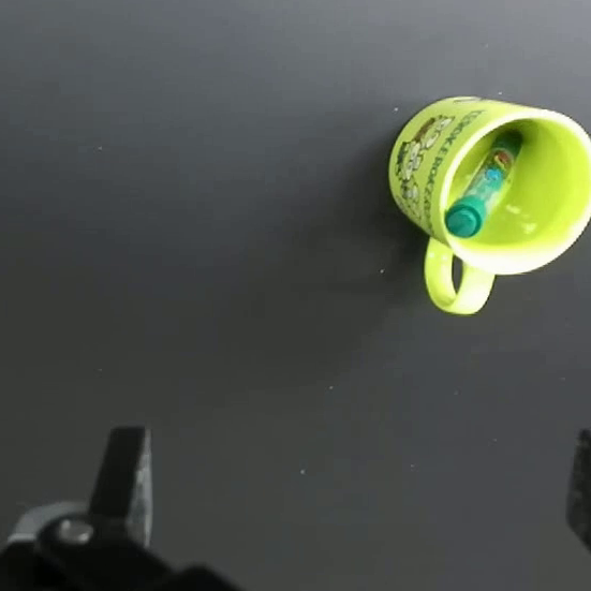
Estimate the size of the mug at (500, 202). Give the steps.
True size ≈ 11.3 cm
Opposite edges: (434, 103), (542, 265)
Apparent size = √((542 - 434)² + (265 - 103)²) = 195 px
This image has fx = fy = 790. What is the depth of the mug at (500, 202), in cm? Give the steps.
Depth = focal length · true size / apparent size = 790 · 11.3 / 195 = 45.8 cm
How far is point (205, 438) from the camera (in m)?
0.558
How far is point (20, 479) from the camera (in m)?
0.555
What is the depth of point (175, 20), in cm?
44.9
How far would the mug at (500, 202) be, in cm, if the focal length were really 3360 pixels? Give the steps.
Depth = focal length · true size / apparent size = 3360 · 11.3 / 195 = 194.7 cm
